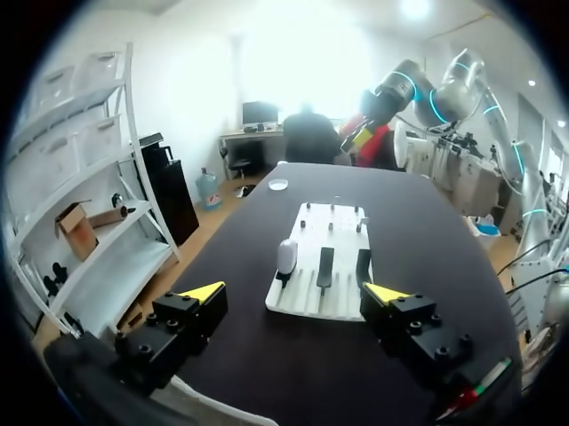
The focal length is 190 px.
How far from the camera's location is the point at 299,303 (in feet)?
0.80

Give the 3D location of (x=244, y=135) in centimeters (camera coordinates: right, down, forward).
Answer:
(-61.2, -102.6, 213.0)

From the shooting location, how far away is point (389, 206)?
0.47m

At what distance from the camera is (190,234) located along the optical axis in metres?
1.63

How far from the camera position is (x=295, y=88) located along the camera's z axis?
224.9 cm

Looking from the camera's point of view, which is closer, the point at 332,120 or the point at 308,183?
the point at 308,183

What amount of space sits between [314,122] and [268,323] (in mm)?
1704

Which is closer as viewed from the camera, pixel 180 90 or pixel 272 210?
pixel 272 210

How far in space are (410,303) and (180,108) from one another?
228.3 cm

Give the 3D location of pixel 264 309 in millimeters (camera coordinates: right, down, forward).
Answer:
(-41, 132, 244)

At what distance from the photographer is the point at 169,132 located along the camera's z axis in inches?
58.45

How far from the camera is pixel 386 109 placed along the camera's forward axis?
0.34 meters

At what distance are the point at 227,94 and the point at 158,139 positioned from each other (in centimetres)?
145.3

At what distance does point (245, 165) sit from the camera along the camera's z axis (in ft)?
6.67

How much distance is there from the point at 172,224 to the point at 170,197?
249mm

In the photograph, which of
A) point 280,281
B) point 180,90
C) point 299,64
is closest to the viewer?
point 280,281

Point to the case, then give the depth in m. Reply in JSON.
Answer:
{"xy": [286, 258], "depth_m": 0.264}

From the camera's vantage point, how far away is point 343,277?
27.9 centimetres
